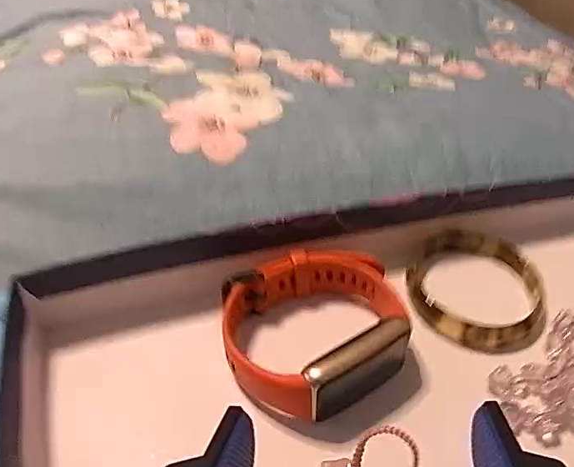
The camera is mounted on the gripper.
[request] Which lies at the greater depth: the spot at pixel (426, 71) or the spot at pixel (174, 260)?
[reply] the spot at pixel (426, 71)
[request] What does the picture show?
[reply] A shallow white box with a dark rim holds an orange-banded smartwatch, a mottled brown bangle and some beaded jewelry, with floral fabric behind it and two gripper tips at the bottom edge.
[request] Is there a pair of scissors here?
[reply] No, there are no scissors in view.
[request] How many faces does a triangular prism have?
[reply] A triangular prism has five faces.
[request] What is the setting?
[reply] The setting is a blue-grey fabric surface printed with pink and cream flowers.
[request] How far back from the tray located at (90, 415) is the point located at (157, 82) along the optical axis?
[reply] 29 centimetres
